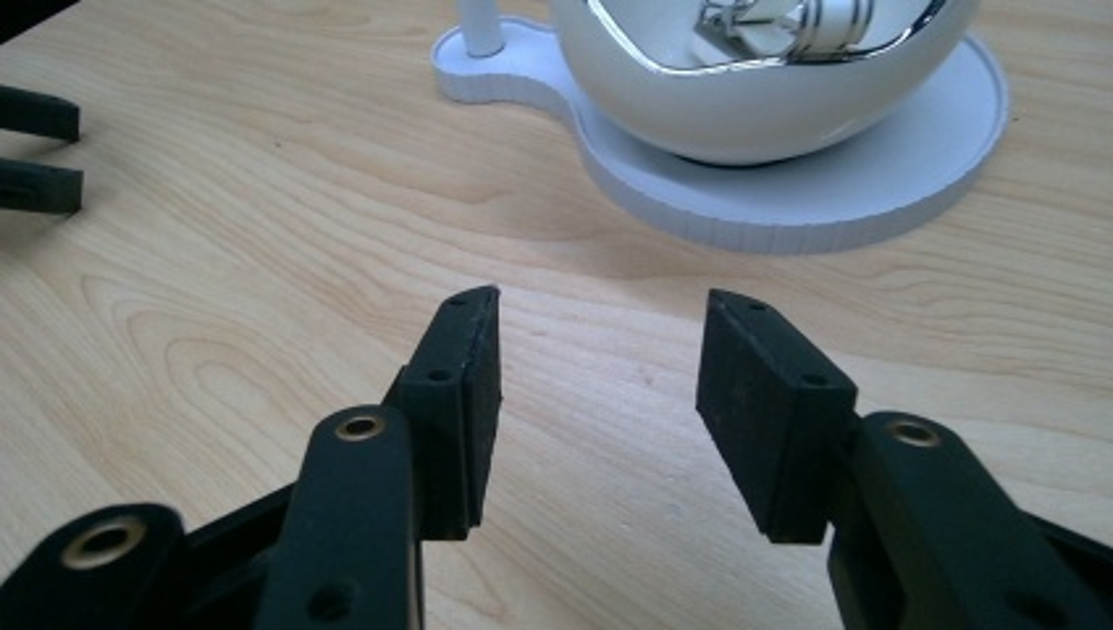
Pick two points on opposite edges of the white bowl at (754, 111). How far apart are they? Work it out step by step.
Physical size ~ 10.2 cm
Edges: (578, 82), (920, 82)
Apparent size = 920 - 578 = 342 px
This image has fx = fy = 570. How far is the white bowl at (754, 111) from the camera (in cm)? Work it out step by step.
Distance from the camera = focal length * physical size / apparent size = 570 * 10.2 / 342 = 17.0 cm
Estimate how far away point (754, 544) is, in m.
0.151
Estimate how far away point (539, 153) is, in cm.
25.7
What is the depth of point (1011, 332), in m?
0.173
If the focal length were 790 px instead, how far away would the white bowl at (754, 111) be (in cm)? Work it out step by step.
Distance from the camera = focal length * physical size / apparent size = 790 * 10.2 / 342 = 23.6 cm
